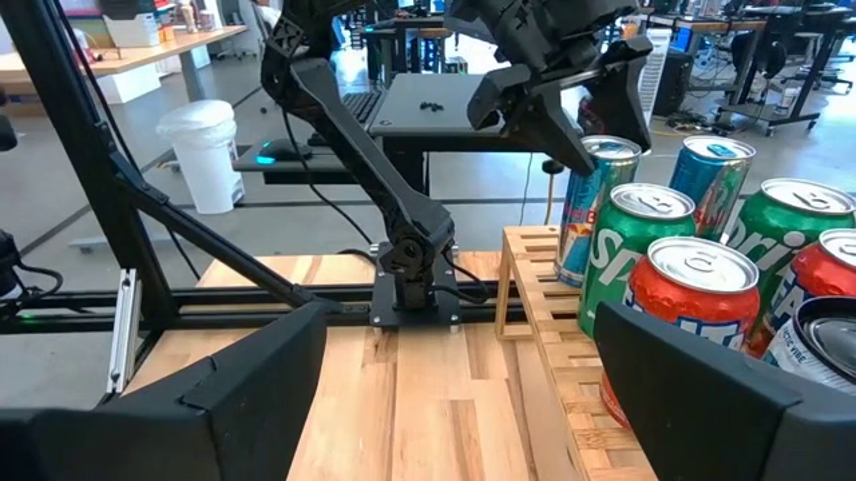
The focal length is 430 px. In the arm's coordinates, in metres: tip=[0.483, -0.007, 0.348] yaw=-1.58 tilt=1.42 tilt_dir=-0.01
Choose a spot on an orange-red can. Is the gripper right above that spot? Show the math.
Orange-red can: pixel (693, 278)
Going straight down, the gripper lands: below the image
Offset right in the image ≈ 0.129 m
Offset up in the image ≈ 0.099 m
Image right, in the arm's axes = (cos(yaw), sin(yaw)) = (cos(-1.58), sin(-1.58)) = (-0.009, -1.000)
Image up, in the arm's axes = (-sin(yaw), cos(yaw)) = (1.000, -0.009)
Move = offset right × image right + offset up × image up = 0.129 × (-0.009, -1.000) + 0.099 × (1.000, -0.009) = (0.098, -0.130) m
Target = tip + move = (0.483, -0.007) + (0.098, -0.130) = (0.581, -0.137) m
Length of the move = √(0.098² + (-0.130)²) = 0.163 m
Lined up (within 0.02 m)? 0.163 ≥ 0.02, so no
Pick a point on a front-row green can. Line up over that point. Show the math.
Front-row green can: pixel (646, 213)
Going straight down, the gripper lands: below the image
Offset right in the image ≈ 0.134 m
Offset up in the image ≈ 0.168 m
Image right, in the arm's axes = (cos(yaw), sin(yaw)) = (cos(-1.58), sin(-1.58)) = (-0.009, -1.000)
Image up, in the arm's axes = (-sin(yaw), cos(yaw)) = (1.000, -0.009)
Move = offset right × image right + offset up × image up = 0.134 × (-0.009, -1.000) + 0.168 × (1.000, -0.009) = (0.167, -0.136) m
Target = tip + move = (0.483, -0.007) + (0.167, -0.136) = (0.650, -0.143) m
Length of the move = √(0.167² + (-0.136)²) = 0.215 m
Already lined up (within 0.02 m)? 0.215 ≥ 0.02, so no
